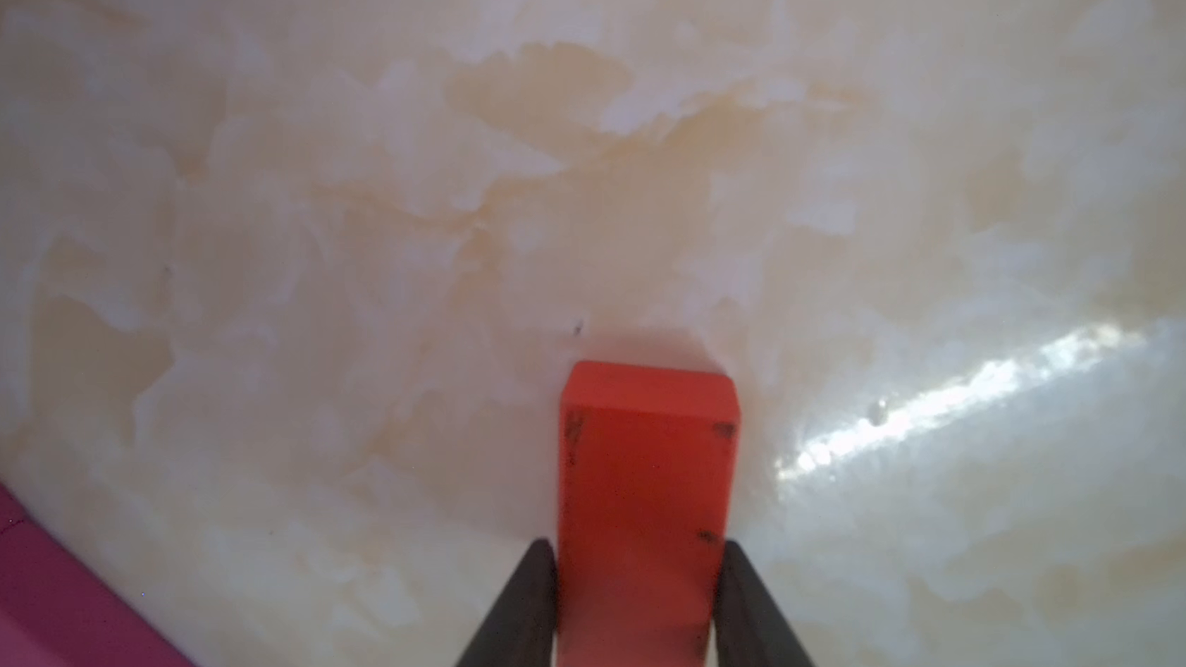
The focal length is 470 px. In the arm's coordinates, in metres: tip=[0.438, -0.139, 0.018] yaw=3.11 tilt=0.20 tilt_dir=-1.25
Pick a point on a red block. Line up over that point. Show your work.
Red block: at (646, 423)
Spot straight below the gripper: (635, 563)
Offset right in the picture ≈ 0.003 m
Offset up in the picture ≈ 0.036 m
Picture right, in the arm's axes = (cos(yaw), sin(yaw)) = (cos(3.11), sin(3.11)) = (-1.000, 0.032)
Picture up, in the arm's axes = (-sin(yaw), cos(yaw)) = (-0.032, -1.000)
Move = offset right × picture right + offset up × picture up = 0.003 × (-1.000, 0.032) + 0.036 × (-0.032, -1.000) = (-0.004, -0.036) m
Target = tip + move = (0.438, -0.139) + (-0.004, -0.036) = (0.434, -0.175) m
Distance to move = √((-0.004)² + (-0.036)²) = 0.036 m
Lined up to begin with (within 0.02 m)? 0.036 ≥ 0.02, so no
